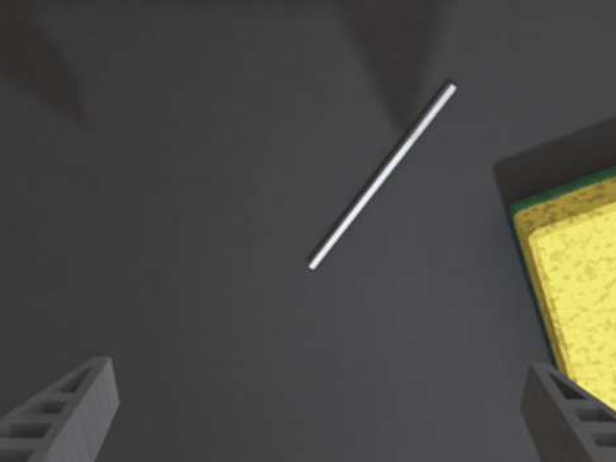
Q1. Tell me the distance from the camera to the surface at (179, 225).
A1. 202 millimetres.

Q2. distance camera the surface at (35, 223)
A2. 204 millimetres.

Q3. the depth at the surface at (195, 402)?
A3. 241 millimetres.

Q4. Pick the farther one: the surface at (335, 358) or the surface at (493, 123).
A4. The surface at (335, 358).

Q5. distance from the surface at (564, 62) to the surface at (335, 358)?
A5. 143 millimetres.

